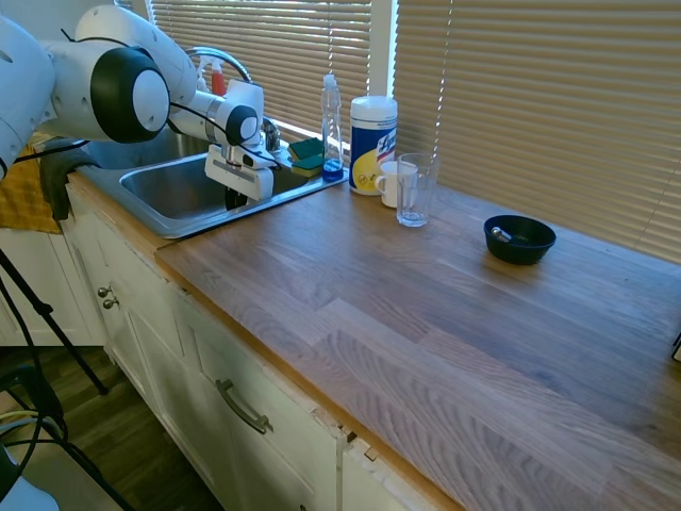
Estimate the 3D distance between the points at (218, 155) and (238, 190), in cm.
9.7
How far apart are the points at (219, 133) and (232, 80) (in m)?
0.135
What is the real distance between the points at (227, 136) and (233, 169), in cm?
16.6
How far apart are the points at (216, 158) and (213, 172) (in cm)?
4.0
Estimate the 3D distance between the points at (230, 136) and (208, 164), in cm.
23.0
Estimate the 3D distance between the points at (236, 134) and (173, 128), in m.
0.140
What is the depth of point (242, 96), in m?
0.873
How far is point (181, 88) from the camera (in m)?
0.623
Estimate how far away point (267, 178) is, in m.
0.973
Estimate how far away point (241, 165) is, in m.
0.985
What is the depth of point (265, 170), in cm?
97.1
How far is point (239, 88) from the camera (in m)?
0.880
